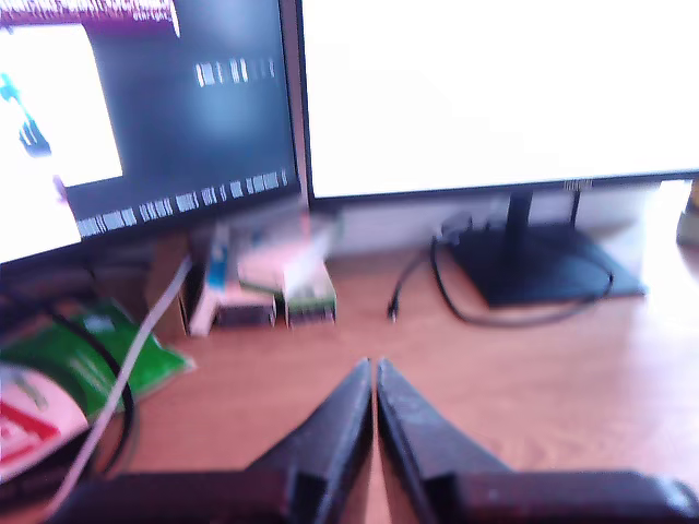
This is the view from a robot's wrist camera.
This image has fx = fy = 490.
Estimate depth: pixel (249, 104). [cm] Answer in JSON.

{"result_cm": 42.8}

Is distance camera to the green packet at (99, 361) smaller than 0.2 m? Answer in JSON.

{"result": false}

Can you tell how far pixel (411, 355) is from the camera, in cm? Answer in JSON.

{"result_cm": 44.8}

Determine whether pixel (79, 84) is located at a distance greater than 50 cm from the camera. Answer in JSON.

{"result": false}

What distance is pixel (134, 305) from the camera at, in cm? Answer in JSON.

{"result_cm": 52.7}

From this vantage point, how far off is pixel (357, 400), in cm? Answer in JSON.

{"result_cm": 10.6}

